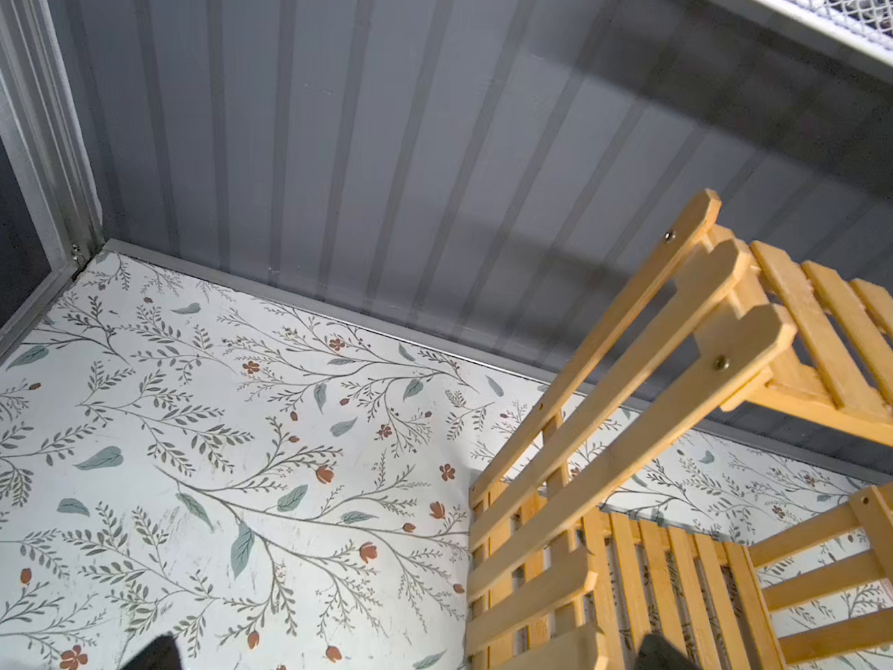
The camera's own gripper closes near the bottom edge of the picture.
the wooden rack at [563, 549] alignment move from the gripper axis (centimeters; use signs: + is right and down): (9.1, 10.5)
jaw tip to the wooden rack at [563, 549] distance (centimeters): 19.4
